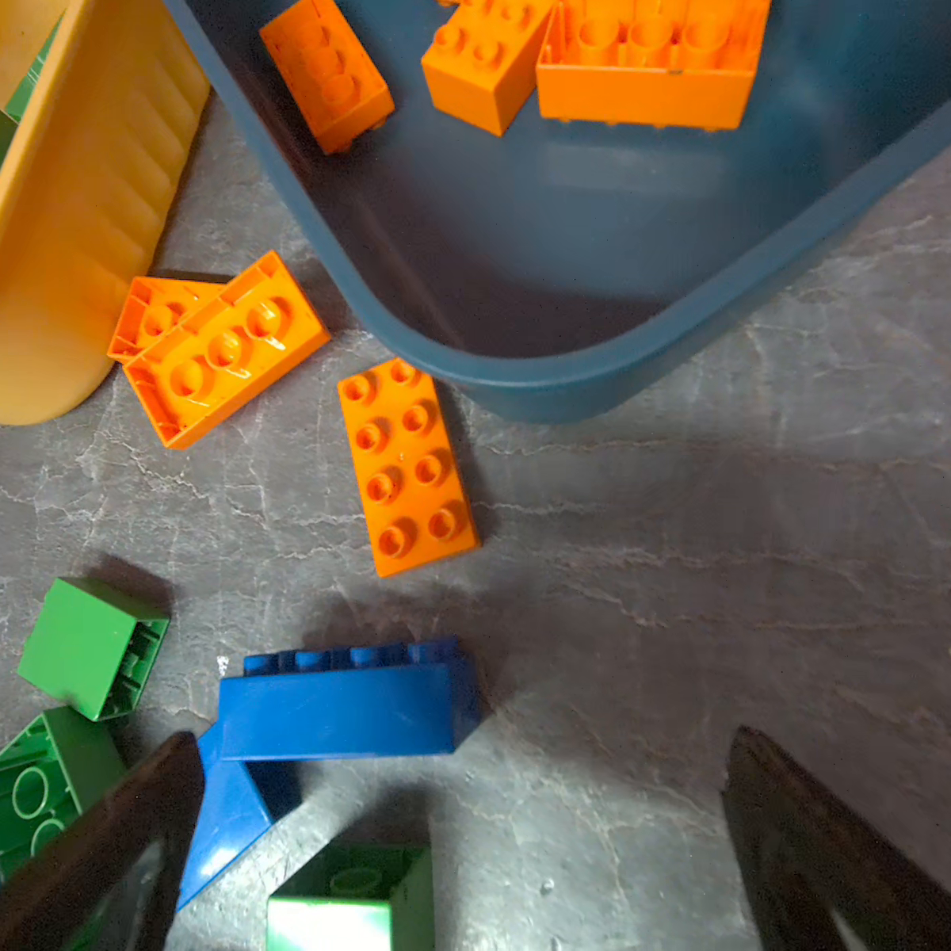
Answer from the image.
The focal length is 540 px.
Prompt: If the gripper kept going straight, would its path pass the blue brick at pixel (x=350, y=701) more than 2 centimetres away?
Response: yes

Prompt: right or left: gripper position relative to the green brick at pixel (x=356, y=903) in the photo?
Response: right

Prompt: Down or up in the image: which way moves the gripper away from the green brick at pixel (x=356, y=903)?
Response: up

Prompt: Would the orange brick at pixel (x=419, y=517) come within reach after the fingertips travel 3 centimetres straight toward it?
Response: no

